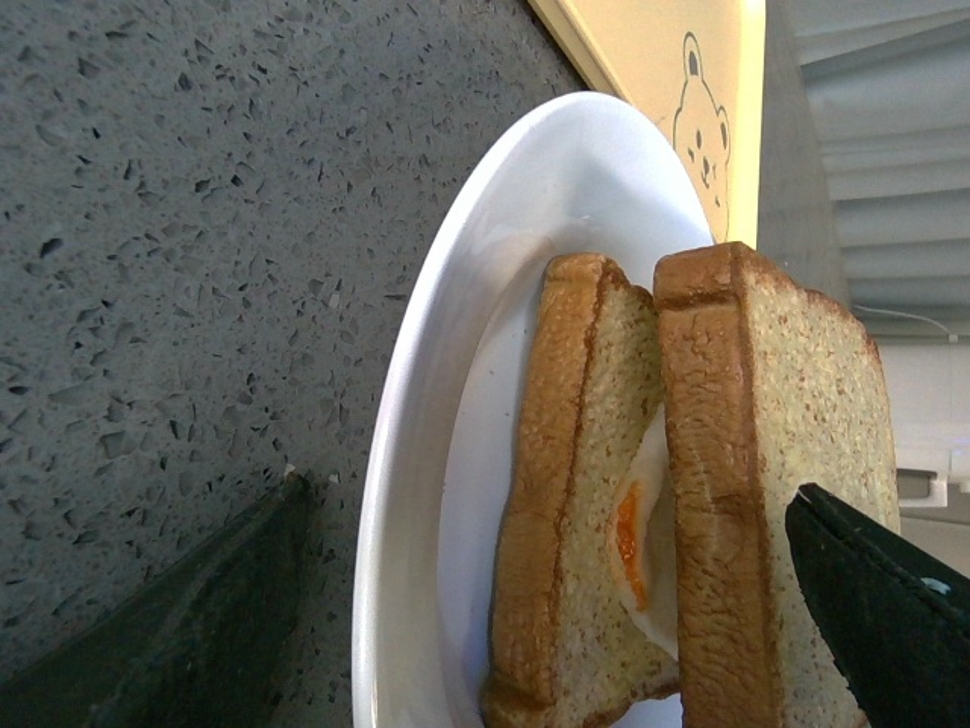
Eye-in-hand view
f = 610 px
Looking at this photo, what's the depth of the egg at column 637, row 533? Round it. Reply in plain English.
It's roughly 6 inches from the lens.
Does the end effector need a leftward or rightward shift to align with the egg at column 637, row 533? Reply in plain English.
It's right for the egg at column 637, row 533.
